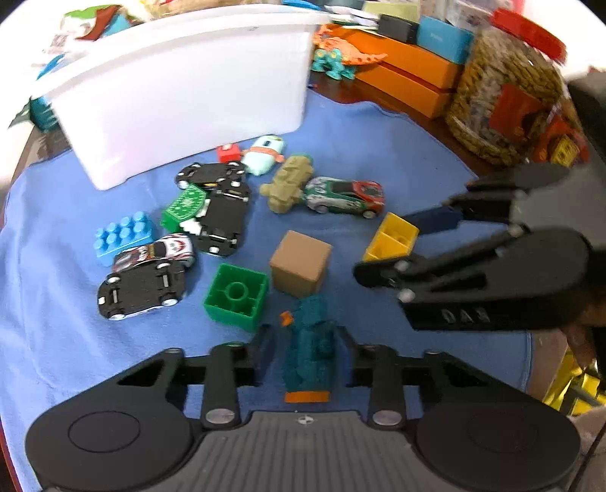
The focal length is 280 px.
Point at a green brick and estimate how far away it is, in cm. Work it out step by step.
Position in the image: (236, 296)
Edges: (228, 325), (244, 268)
Size in pixels = sqrt((244 - 228)^2 + (325 - 268)^2) = 59 px
Real size: about 3.5 cm
Distance from the camera = focal length * real size / size in pixels = 280 * 3.5 / 59 = 16.6 cm
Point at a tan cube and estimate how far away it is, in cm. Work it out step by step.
Position in the image: (301, 262)
Edges: (287, 295), (309, 236)
Size in pixels = sqrt((309 - 287)^2 + (295 - 236)^2) = 63 px
Real size: about 3.8 cm
Distance from the camera = focal length * real size / size in pixels = 280 * 3.8 / 63 = 16.9 cm
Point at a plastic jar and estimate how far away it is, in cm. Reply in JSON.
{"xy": [504, 98], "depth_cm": 22.7}
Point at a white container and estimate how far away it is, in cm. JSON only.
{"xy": [196, 86], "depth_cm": 18.9}
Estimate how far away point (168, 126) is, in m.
0.209
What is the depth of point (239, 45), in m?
0.172
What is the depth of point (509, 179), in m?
0.138
